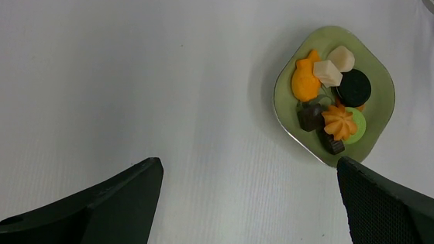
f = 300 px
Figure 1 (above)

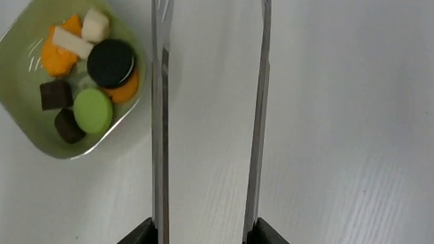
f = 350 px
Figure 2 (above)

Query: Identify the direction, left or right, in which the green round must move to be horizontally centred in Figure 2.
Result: right
